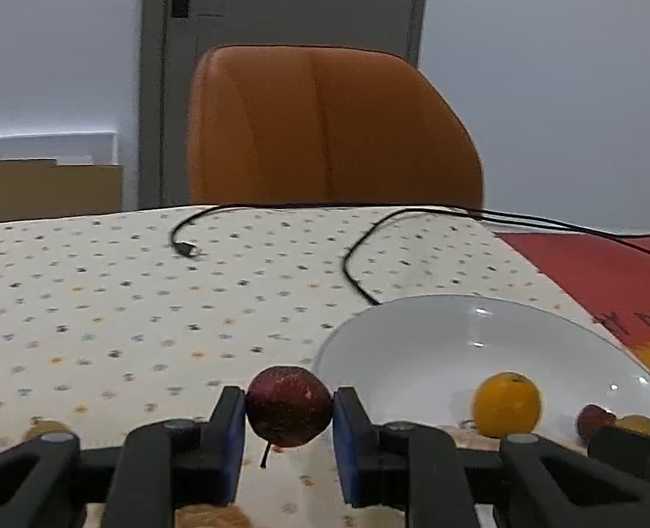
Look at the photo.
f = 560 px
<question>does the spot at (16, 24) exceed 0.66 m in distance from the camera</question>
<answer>yes</answer>
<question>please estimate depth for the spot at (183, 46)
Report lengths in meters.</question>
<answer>1.545 m</answer>
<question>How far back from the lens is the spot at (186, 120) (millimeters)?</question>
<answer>1645 mm</answer>
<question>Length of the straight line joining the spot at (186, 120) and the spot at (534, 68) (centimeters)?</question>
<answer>102.2 cm</answer>
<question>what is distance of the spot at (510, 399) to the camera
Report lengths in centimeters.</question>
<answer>27.5 cm</answer>
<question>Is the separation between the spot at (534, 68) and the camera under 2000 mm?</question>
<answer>yes</answer>
